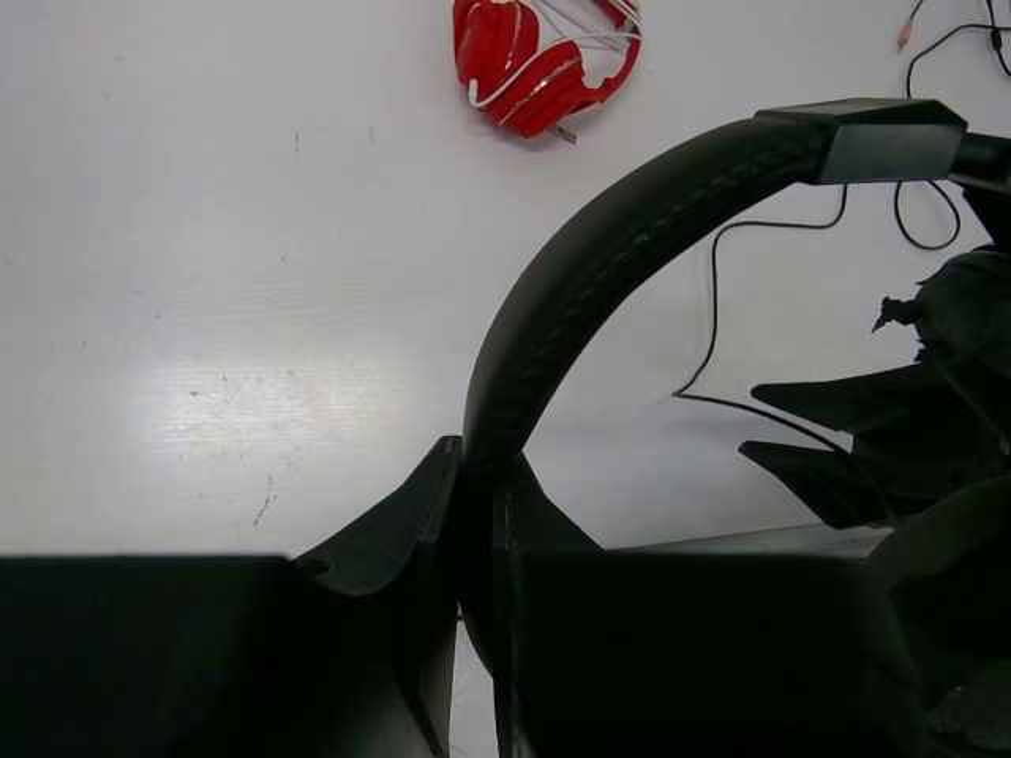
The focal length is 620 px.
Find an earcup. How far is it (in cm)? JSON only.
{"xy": [496, 35], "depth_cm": 49.8}
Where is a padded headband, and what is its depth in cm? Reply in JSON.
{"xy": [668, 204], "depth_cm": 9.5}
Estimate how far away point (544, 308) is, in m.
0.101
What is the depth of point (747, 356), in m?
0.593
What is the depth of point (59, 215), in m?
0.487
